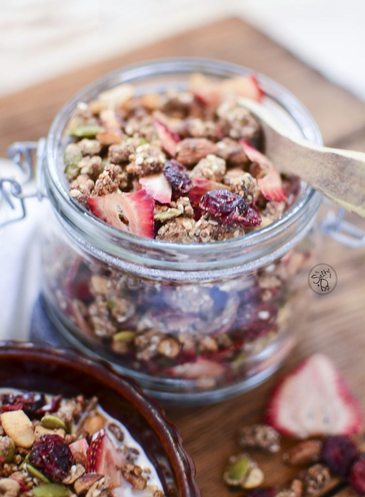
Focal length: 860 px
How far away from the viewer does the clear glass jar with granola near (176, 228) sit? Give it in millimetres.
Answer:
278 mm
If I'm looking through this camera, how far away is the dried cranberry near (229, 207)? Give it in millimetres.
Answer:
276 mm
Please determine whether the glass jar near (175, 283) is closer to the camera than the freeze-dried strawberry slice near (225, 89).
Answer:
yes
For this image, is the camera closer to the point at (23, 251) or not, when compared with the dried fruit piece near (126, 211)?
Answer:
no
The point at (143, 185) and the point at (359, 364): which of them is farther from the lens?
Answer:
the point at (359, 364)
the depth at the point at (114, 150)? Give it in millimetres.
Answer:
296 mm
